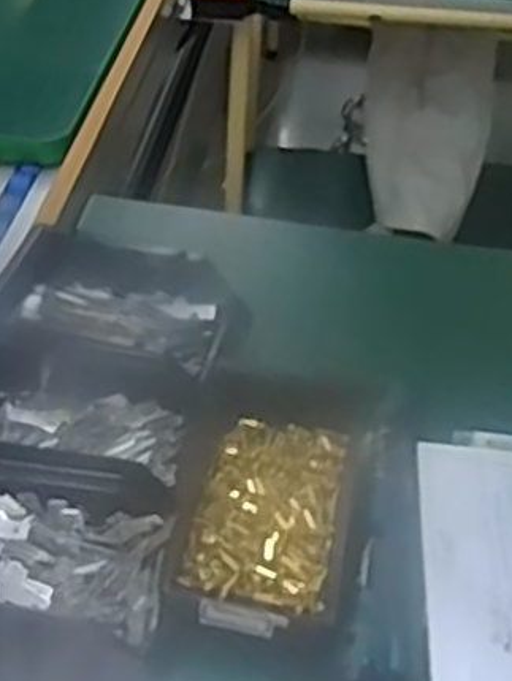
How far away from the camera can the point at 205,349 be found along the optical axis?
76.8 cm

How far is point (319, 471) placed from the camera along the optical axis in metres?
0.69

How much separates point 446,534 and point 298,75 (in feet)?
7.27

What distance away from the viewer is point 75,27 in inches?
51.21

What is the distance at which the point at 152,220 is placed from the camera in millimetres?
976

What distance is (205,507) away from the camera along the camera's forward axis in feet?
2.13

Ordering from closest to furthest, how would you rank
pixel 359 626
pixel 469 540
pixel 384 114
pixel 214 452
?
pixel 469 540, pixel 359 626, pixel 214 452, pixel 384 114

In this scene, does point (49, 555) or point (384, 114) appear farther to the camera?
point (384, 114)

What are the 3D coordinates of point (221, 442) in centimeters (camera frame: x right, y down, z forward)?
(-2.4, 6.9, 69.8)

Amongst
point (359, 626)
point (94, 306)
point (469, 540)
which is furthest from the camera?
point (94, 306)

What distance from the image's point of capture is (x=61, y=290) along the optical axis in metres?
0.79

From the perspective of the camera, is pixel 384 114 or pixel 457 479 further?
pixel 384 114

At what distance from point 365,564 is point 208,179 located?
124.7 centimetres

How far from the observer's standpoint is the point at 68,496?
0.63 m

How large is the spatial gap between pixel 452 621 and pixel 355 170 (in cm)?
163.6

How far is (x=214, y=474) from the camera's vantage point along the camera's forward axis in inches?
26.59

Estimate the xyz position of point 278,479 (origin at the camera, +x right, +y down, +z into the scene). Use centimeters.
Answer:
(1.4, 9.1, 67.9)

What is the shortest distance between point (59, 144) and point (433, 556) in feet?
2.02

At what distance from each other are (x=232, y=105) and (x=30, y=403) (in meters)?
0.88

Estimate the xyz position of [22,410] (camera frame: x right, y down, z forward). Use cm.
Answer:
(-16.0, 4.8, 70.3)

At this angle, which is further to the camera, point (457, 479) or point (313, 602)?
point (313, 602)

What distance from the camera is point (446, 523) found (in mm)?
503

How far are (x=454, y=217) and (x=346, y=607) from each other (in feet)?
4.08
